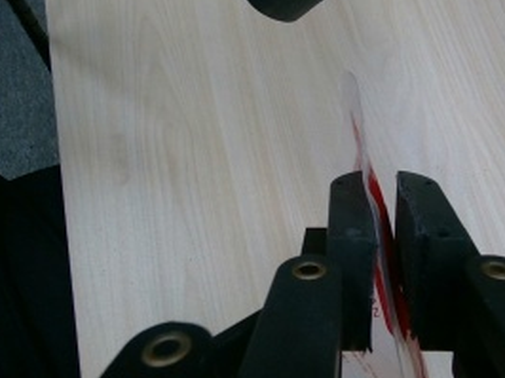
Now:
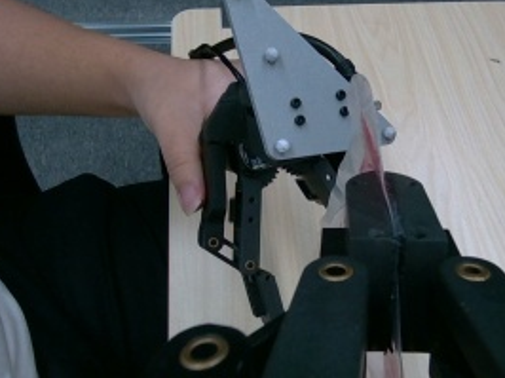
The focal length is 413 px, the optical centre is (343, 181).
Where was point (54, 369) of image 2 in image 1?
out of view
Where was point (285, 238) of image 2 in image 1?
[233, 249]
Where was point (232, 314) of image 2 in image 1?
hidden
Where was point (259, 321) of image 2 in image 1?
hidden
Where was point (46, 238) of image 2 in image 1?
out of view
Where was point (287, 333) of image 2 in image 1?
on the gripper
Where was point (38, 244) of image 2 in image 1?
out of view
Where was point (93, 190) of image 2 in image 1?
out of view
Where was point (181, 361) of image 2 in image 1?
on the gripper
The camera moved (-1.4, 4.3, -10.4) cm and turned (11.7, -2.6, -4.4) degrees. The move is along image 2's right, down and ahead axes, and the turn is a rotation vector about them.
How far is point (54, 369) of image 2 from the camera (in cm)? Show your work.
Same point in image 1: out of view, so can't triangulate
Depth by eye ≈ 32.6 cm
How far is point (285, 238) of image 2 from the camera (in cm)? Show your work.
Same point in image 1: (233, 249)
Lens distortion: small
Corrected for the turn = (233, 249) rotated by (-11.7, 2.6, 4.4) degrees = (239, 330)
Parallax in y = 330 − 238 = 92 px
Pixels from centre = 330 − 181 = 149 px
Depth = (focal length × move down − pixels from centre × move ahead) / parallax = (413 × 4.3 − 149 × (-10.4)) / 92 = (1775.9 − (-1549.6)) / 92 = 3325.5 / 92 = 36.1 cm
